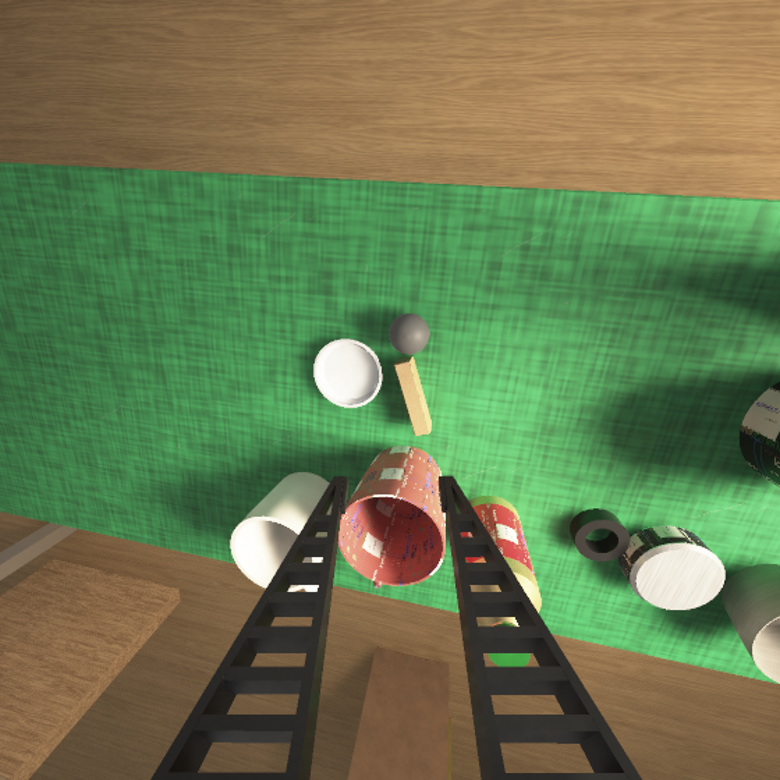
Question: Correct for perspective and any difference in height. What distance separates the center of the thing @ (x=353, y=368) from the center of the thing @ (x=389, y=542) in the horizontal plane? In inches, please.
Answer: 6

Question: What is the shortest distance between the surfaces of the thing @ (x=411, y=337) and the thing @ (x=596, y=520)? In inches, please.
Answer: 10

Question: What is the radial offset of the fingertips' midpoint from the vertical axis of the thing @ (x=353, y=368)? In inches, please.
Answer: 3

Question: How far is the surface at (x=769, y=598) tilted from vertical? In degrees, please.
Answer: 11

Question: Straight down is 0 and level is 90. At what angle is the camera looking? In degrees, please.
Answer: 20

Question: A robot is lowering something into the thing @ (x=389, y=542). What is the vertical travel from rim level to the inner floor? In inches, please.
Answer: 4

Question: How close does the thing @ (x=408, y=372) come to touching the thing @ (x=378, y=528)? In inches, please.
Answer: 1

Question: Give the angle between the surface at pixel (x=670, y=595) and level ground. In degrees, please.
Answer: 0

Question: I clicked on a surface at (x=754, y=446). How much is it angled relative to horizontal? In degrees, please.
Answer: 88

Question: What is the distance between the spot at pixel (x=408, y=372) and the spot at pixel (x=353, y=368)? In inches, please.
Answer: 3

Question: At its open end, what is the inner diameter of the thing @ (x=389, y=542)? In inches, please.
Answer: 4

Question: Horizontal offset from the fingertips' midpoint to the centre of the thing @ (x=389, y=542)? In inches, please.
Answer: 6

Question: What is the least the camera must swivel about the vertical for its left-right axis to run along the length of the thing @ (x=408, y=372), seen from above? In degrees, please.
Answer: 73

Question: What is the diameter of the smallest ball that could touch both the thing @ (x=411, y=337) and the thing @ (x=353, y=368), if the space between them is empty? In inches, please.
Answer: 1

